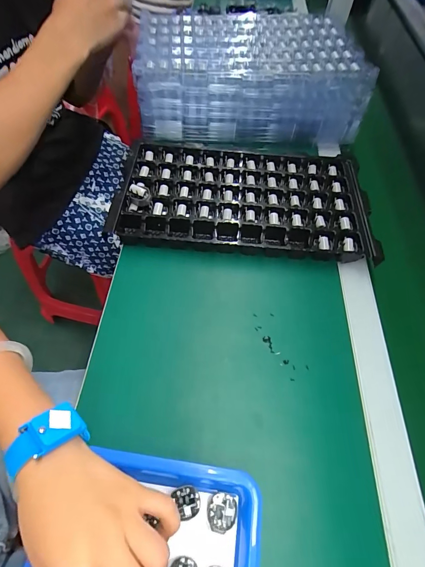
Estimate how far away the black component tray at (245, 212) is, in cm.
47.9
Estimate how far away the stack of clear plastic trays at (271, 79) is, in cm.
57.9
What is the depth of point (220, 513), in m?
0.28
